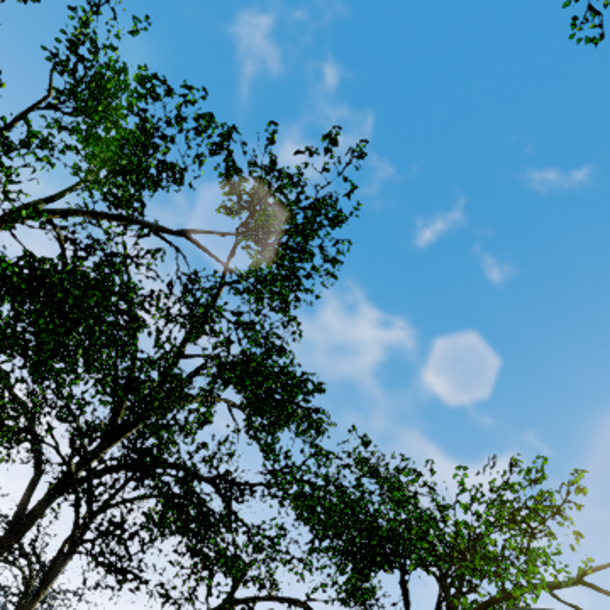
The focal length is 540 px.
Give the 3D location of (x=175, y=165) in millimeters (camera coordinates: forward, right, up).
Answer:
(12405, -2748, 3116)

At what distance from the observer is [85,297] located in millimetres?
10284

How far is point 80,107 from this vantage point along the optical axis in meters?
11.2

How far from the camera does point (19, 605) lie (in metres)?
22.3

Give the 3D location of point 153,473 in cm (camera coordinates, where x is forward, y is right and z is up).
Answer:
(2279, -591, -677)

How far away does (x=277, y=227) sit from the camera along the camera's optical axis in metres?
14.0

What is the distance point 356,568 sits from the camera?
14.0 m

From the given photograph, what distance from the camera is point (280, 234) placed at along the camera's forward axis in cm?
1481

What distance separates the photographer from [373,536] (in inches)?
582

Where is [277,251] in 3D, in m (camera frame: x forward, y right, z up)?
(14.91, -0.64, 1.48)

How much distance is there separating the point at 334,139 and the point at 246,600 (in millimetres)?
27548

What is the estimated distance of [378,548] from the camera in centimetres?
1426

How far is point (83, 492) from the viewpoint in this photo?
18195 millimetres
